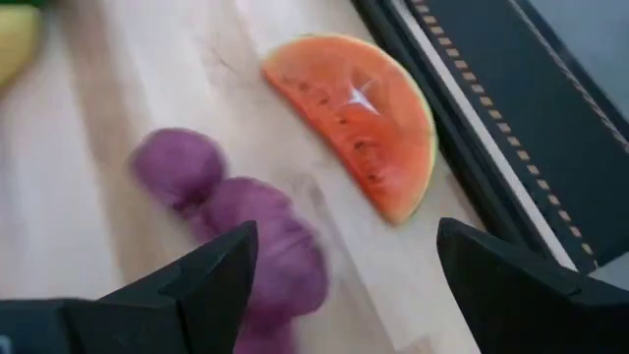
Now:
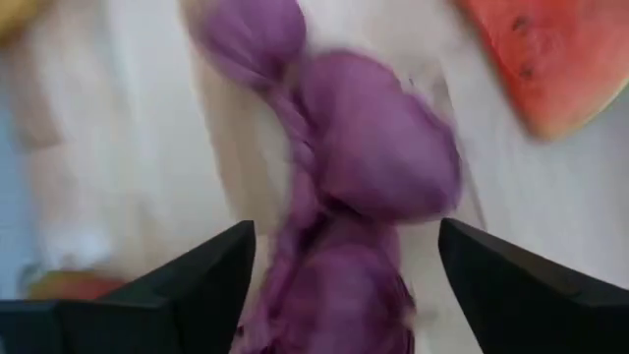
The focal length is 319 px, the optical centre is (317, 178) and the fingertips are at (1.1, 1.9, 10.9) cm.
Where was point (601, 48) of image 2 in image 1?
[410, 158]
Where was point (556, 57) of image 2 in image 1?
[387, 165]
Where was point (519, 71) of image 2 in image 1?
[367, 175]
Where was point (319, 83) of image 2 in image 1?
[225, 204]
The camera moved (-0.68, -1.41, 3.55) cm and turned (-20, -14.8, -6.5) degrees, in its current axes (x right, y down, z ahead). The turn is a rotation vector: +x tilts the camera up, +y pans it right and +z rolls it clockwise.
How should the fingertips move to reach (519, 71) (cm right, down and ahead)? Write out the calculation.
Match in image 1: (367, 175)
Lens distortion: small
With the camera's turn undone = (367, 175) rotated by (20, 14.8, 6.5) degrees = (472, 65)
Parallax in x = 472 − 519 = -47 px
Pixels from centre = 472 − 317 = 155 px
Depth = (focal length × move right − pixels from centre × move ahead) / parallax = (319 × (-0.68) − 155 × 3.55) / (-47) = (-216.92 − 550.25) / (-47) = -767.17 / (-47) = 16.3 cm
Right of the camera ≈ 10.5 cm
Down from the camera ≈ -5.6 cm
From the fingertips = (right, down, depth) − fingertips = (10.5, -5.6, 16.3) − (1.1, 1.9, 10.9) = (9.4, -7.5, 5.4) cm
Would the fingertips close on that exact spot? no
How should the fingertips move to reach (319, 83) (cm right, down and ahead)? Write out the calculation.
Match in image 1: (225, 204)
Lens distortion: small, but the point shifts too little to triangulate reliably
Estimated depth ≈ 12.5 cm
Right of the camera = (x − centre x) × depth / focal length = (319 − 317) × 12.5 / 319 = 0.1 cm
Down from the camera = (y − centre y) × depth / focal length = (83 − 178) × 12.5 / 319 = -3.7 cm
From the fingertips = (right, down, depth) − fingertips = (0.1, -3.7, 12.5) − (1.1, 1.9, 10.9) = (-1.0, -5.6, 1.6) cm
Would the fingertips close on that exact spot? no
